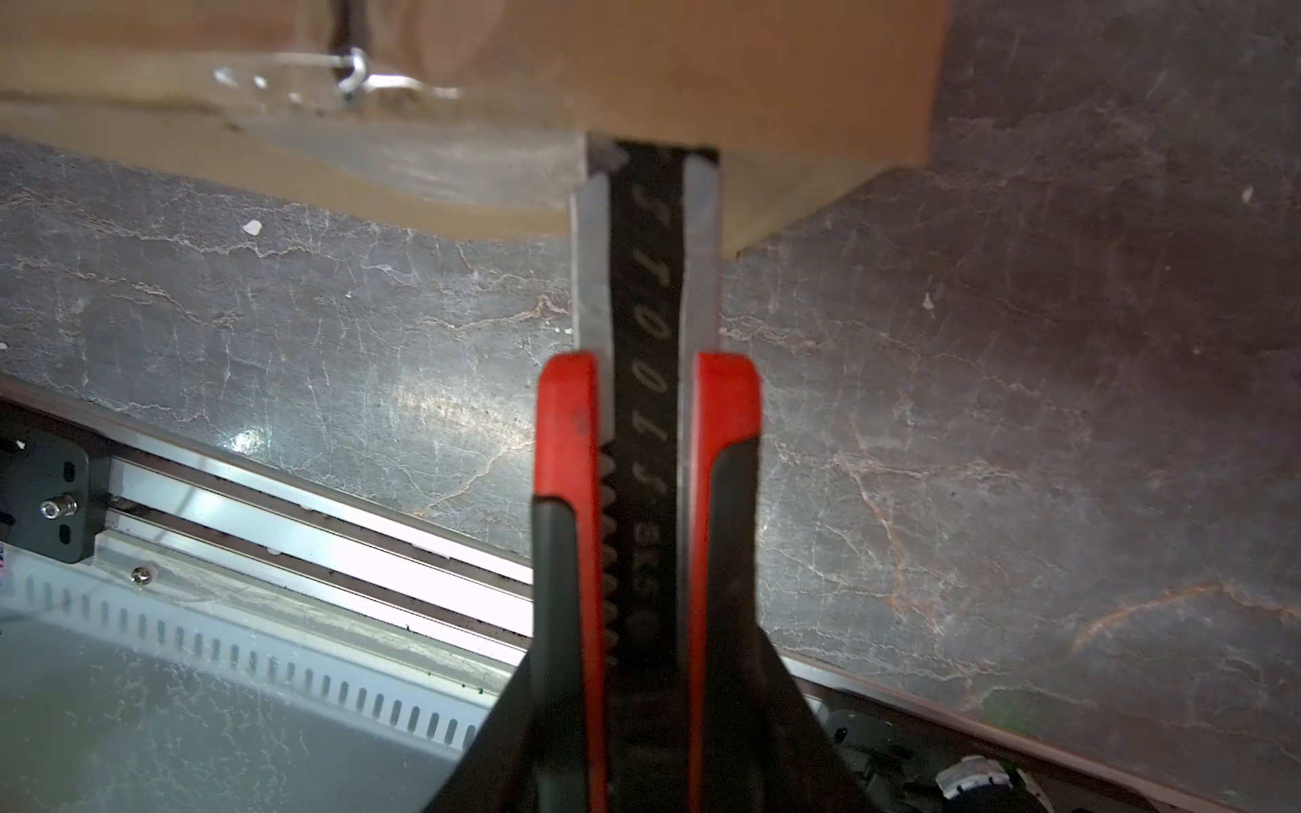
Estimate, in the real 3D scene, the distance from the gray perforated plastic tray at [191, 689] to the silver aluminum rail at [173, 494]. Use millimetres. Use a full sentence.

In the real scene, the gray perforated plastic tray at [191, 689] and the silver aluminum rail at [173, 494] are separated by 115 millimetres, point to point.

